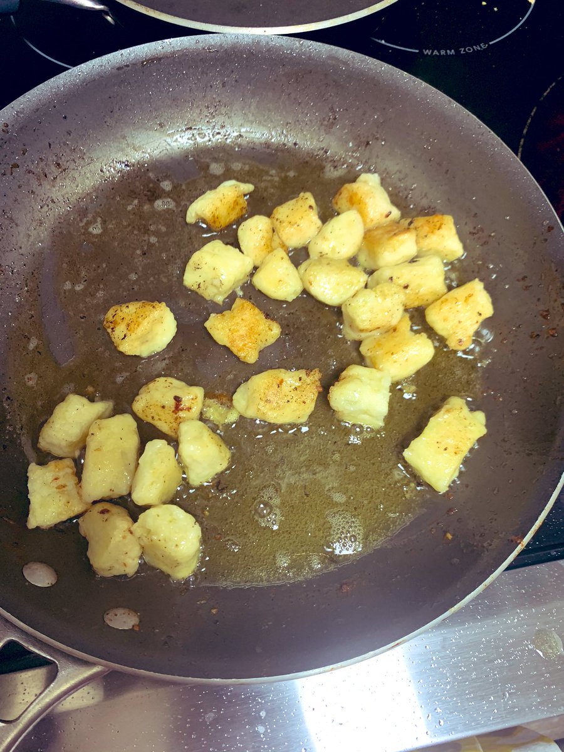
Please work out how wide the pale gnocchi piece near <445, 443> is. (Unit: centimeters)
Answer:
2.2
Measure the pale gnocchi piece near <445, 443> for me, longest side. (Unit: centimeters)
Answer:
3.8
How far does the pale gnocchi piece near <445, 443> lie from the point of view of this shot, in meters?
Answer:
0.324
